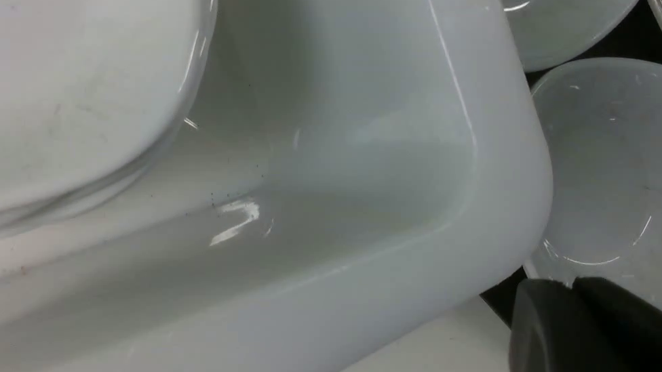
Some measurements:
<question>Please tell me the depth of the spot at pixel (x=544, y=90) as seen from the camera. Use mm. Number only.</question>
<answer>294</answer>
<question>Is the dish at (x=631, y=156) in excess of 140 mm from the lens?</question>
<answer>Yep.</answer>
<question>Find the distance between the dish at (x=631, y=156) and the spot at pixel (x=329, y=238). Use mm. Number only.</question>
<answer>219</answer>
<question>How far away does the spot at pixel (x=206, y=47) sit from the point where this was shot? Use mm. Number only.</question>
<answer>157</answer>
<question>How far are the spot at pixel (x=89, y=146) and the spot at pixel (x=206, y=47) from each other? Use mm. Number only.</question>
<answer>38</answer>
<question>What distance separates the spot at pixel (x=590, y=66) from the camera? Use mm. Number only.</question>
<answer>299</answer>
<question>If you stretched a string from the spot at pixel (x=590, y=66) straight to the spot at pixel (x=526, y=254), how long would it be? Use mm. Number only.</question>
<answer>189</answer>
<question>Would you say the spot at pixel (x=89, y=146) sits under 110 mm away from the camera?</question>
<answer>Nope.</answer>
